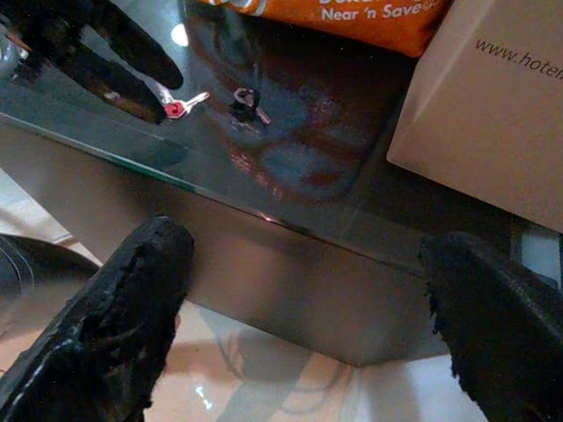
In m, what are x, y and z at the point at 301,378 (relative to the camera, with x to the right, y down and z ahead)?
(0.043, 0.350, 0.721)

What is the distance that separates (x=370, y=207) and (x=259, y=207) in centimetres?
9.2

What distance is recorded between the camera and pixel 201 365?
722mm

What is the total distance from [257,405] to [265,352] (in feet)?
0.32

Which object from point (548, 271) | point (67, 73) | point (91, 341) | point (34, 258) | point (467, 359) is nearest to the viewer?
point (91, 341)

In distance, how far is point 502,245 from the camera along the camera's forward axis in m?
0.29

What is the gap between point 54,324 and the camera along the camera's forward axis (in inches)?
2.44

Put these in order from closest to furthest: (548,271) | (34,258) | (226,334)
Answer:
(548,271) < (34,258) < (226,334)

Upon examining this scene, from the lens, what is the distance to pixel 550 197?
290mm

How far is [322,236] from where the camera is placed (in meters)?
0.29

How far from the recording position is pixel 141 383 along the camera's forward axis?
0.07 meters

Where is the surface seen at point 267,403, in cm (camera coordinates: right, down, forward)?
(-2.5, 39.0, 70.0)

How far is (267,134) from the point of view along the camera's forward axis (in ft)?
1.07

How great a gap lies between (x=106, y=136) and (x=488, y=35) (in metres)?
0.30

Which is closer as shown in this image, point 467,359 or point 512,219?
point 467,359

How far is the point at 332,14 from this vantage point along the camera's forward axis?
0.36 metres

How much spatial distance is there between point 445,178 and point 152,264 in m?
0.30

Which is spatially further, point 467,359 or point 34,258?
point 34,258

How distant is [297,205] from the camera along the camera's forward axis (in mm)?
294

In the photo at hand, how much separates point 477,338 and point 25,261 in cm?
41.0

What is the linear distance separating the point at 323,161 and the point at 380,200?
0.200 ft

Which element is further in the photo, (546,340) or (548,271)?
(548,271)

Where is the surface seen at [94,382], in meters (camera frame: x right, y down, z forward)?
(-0.031, 0.029, 0.059)
